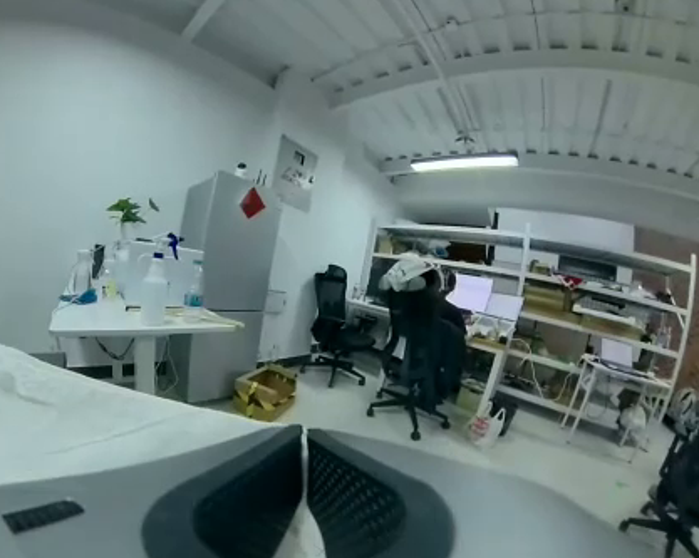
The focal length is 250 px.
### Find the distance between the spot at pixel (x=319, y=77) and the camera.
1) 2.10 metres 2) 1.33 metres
1) 2.10 metres

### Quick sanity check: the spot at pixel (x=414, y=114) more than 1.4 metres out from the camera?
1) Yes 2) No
1) Yes

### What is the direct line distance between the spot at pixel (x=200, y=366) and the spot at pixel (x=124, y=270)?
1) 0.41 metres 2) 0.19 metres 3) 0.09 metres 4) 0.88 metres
4) 0.88 metres

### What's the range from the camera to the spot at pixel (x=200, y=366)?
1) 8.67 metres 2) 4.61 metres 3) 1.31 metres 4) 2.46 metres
3) 1.31 metres

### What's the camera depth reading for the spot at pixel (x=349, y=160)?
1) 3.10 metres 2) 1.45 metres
1) 3.10 metres

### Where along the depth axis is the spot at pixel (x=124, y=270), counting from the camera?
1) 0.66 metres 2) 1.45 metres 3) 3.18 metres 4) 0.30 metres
1) 0.66 metres

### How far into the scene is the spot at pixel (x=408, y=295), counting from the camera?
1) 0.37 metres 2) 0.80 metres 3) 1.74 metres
3) 1.74 metres

